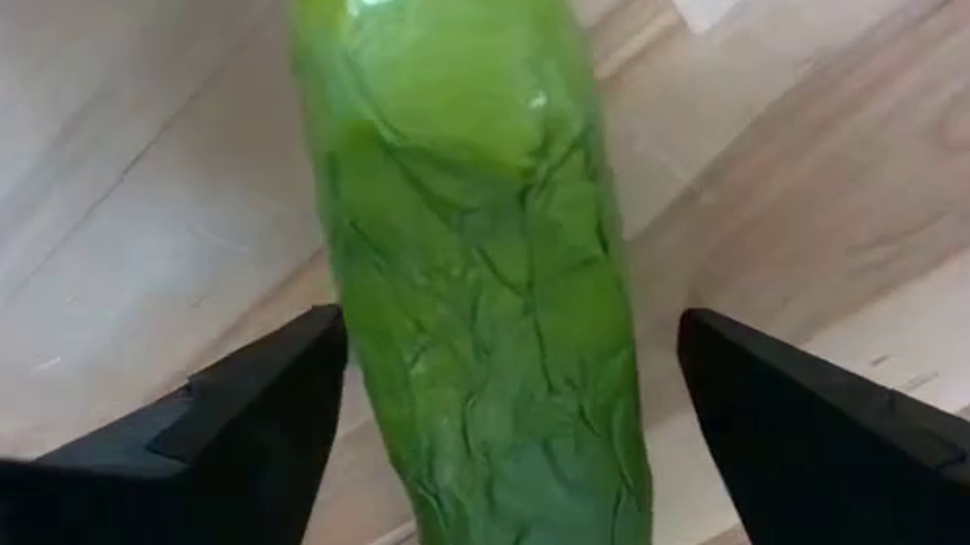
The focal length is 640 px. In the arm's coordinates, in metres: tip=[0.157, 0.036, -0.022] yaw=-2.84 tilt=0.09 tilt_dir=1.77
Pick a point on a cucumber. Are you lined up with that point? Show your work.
Cucumber: pixel (481, 240)
Where the gripper would land: (531, 337)
Error right in the image ≈ -0.008 m
Error up in the image ≈ 0.027 m
Image right, in the arm's axes = (cos(yaw), sin(yaw)) = (cos(-2.84), sin(-2.84)) = (-0.955, -0.297)
Image up, in the arm's axes = (-sin(yaw), cos(yaw)) = (0.297, -0.955)
Move = error right · image right + error up · image up = -0.008 · (-0.955, -0.297) + 0.027 · (0.297, -0.955) = (0.016, -0.023) m
New position = tip + move = (0.157, 0.036) + (0.016, -0.023) = (0.173, 0.013) m
Length of the move = √(0.016² + (-0.023)²) = 0.028 m
Lined up (within 0.02 m)? 0.028 ≥ 0.02, so no
